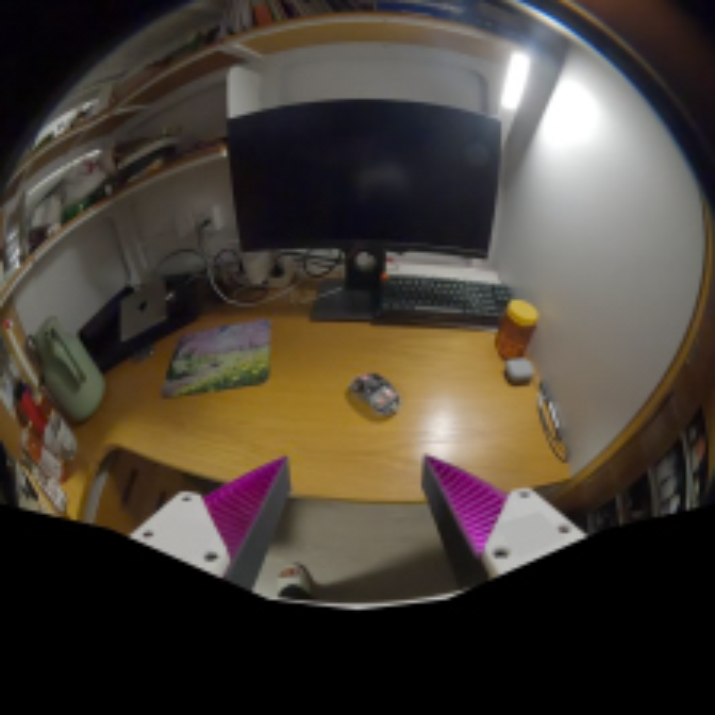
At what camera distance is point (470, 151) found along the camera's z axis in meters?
0.403

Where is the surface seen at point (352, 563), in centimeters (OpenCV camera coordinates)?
(-2.4, 94.2, 101.1)

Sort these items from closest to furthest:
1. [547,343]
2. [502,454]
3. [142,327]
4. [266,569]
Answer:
1. [502,454]
2. [547,343]
3. [142,327]
4. [266,569]

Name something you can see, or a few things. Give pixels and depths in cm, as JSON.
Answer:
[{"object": "bench", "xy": [288, 432], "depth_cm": 46.1}, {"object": "monitor", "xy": [365, 177], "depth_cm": 46.3}, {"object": "mouse", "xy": [378, 397], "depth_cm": 48.5}]

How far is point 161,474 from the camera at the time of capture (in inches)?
25.38

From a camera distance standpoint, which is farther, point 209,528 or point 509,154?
point 509,154

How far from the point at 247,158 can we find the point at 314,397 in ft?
1.684

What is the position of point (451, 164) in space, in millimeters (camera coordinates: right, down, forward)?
(184, -378, 429)

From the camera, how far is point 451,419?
0.476 meters

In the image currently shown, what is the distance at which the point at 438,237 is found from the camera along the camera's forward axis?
53.8 cm

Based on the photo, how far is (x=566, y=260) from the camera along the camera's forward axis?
405mm

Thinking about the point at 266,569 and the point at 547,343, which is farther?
the point at 266,569

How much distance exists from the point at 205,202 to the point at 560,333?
1.053 m

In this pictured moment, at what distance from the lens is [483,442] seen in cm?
43.9

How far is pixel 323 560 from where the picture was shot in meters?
1.018

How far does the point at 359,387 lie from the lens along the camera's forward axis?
19.77 inches

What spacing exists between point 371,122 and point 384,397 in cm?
52.1

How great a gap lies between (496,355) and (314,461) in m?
0.457
